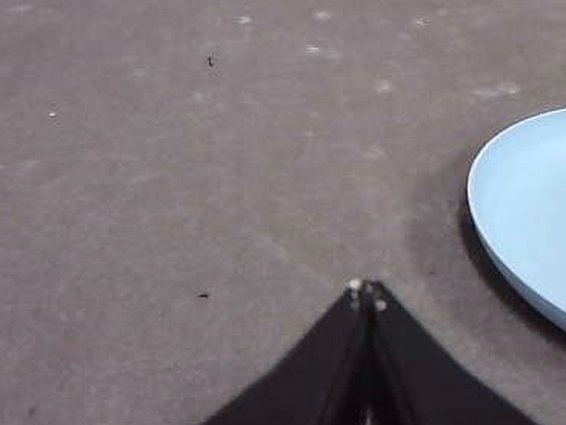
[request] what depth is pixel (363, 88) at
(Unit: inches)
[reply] roughly 18.4 in
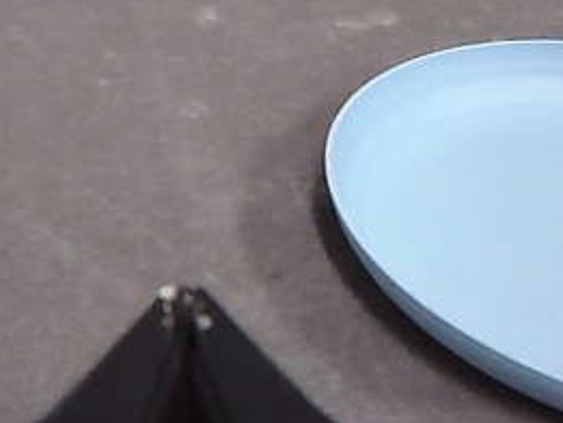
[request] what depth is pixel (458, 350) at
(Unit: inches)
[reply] roughly 11.0 in
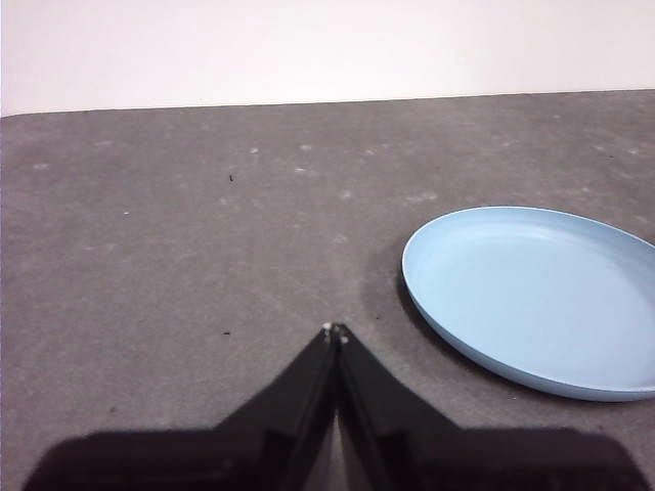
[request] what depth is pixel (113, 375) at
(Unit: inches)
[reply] roughly 10.6 in
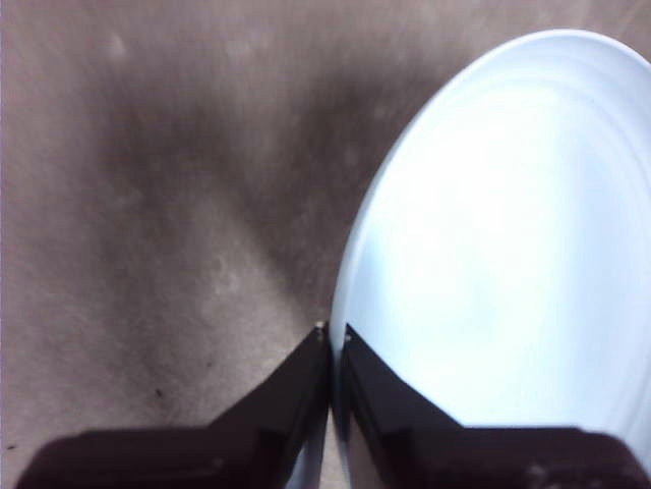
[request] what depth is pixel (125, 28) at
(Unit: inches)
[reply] roughly 11.1 in
